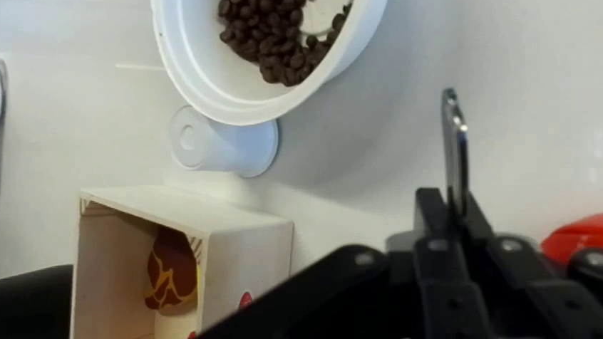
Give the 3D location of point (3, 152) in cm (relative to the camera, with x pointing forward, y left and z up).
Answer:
(58.9, 31.7, 1.9)

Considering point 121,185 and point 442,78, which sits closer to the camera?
point 442,78

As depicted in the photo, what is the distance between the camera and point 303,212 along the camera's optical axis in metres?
0.304

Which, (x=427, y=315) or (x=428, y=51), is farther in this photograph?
(x=428, y=51)

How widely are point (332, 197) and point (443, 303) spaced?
7.63 inches

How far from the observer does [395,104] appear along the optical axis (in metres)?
0.260

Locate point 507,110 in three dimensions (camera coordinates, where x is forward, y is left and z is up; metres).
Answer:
(0.222, -0.090, 0.026)

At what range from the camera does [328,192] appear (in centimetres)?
29.1

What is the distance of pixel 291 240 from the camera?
31.1 centimetres

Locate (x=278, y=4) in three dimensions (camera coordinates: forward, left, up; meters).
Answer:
(0.299, 0.013, 0.094)

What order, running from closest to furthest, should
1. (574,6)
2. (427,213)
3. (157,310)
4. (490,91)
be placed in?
1. (427,213)
2. (574,6)
3. (490,91)
4. (157,310)

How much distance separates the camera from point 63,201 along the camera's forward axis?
504 mm

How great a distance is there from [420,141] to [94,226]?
22.3 centimetres

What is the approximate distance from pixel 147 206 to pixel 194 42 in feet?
0.327

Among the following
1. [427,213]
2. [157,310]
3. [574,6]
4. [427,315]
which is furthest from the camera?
[157,310]

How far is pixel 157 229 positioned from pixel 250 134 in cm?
13.2

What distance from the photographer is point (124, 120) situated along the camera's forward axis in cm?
43.2

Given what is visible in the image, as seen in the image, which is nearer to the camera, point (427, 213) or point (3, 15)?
point (427, 213)

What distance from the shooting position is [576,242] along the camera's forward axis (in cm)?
17.4

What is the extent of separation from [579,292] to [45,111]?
0.527 m

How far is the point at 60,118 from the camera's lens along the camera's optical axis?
1.649ft

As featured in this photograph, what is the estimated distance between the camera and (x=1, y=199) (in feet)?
1.960

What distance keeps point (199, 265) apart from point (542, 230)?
0.534 ft
